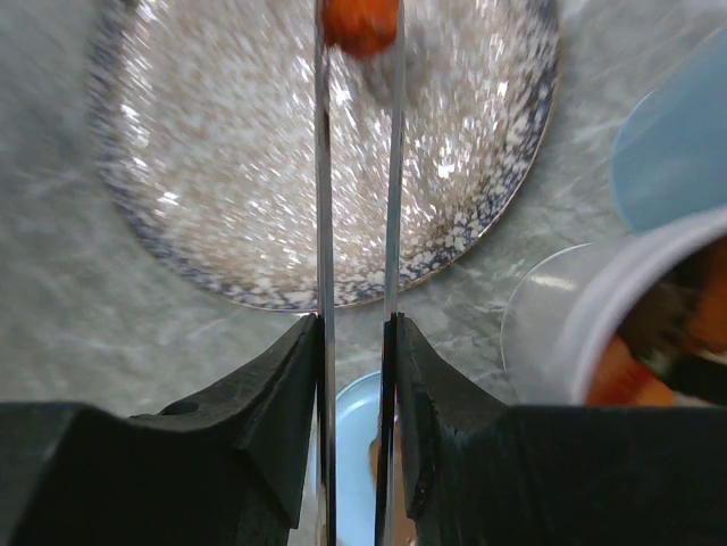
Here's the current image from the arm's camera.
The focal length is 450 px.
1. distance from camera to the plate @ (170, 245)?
10.5 in
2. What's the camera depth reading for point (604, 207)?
9.4 in
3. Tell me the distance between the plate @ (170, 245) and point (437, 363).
8.6 in
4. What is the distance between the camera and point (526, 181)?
9.7 in
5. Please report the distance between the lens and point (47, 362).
12.0 in
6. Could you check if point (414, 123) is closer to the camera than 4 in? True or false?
False
